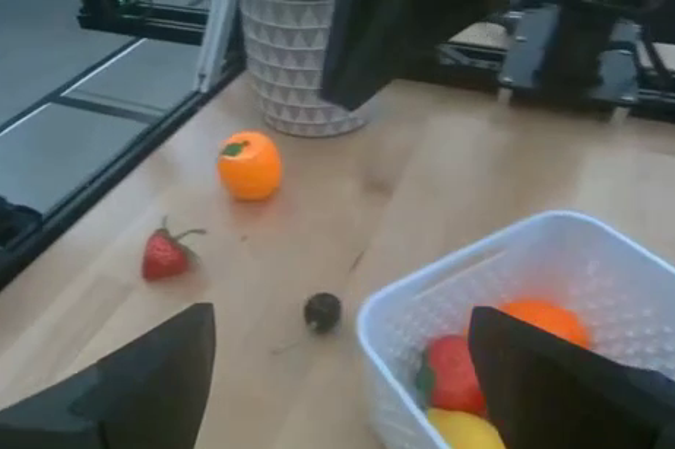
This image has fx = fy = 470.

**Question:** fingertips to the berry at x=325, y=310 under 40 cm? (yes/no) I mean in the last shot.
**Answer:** Yes

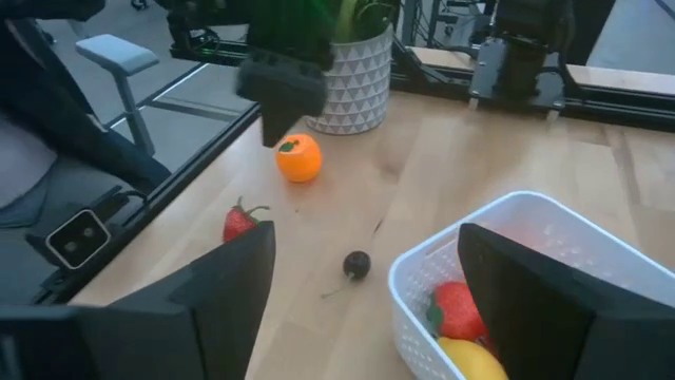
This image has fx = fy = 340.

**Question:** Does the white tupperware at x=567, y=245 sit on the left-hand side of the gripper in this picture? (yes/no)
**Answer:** No

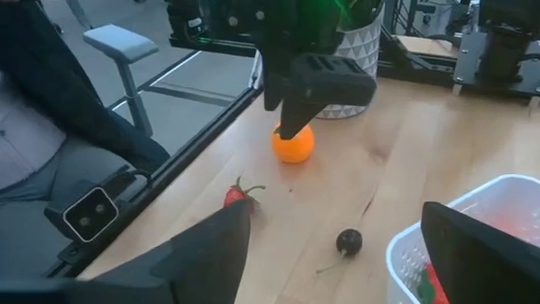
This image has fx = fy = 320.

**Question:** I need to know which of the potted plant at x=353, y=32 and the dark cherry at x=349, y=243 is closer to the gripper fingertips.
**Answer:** dark cherry

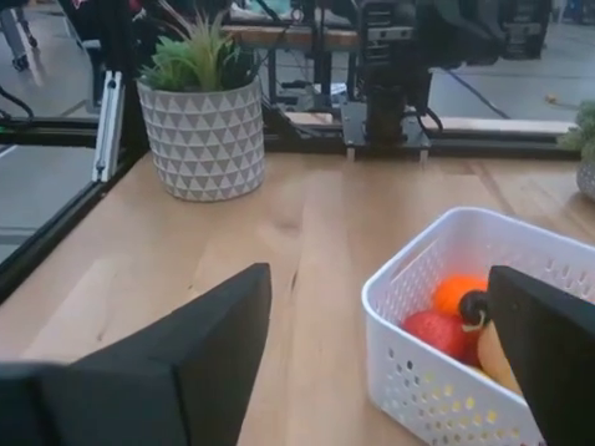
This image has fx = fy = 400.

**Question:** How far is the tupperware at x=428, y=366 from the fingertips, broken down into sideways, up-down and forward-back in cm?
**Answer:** right: 3.4; down: 8.3; forward: 6.7

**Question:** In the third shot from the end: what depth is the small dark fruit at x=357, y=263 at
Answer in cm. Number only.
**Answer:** 29.8

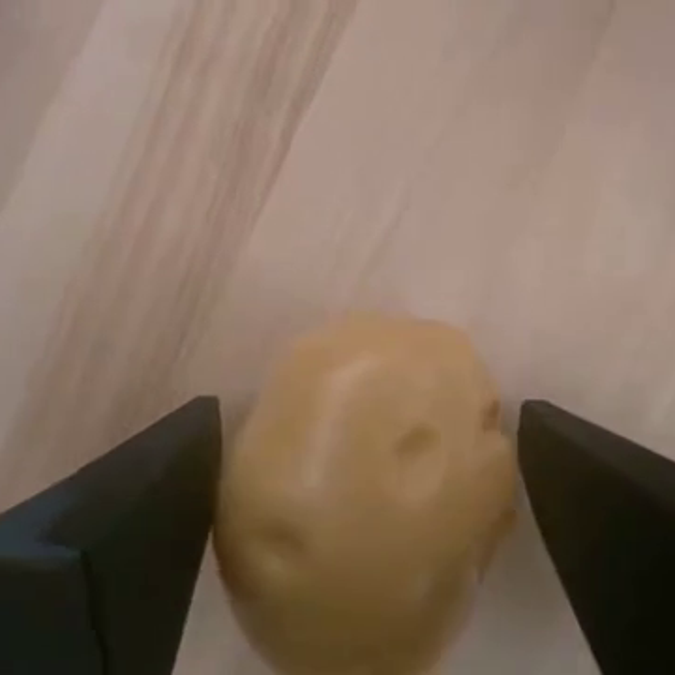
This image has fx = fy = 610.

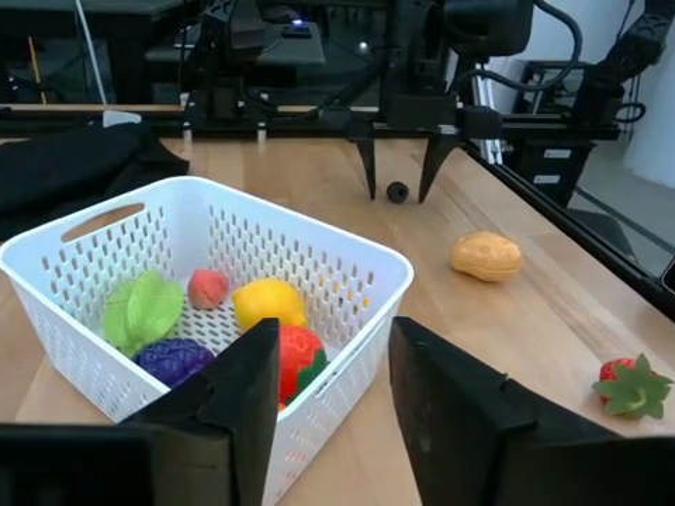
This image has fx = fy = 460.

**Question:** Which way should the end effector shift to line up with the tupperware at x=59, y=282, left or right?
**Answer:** left

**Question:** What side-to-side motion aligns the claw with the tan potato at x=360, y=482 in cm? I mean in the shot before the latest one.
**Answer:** left: 0.5

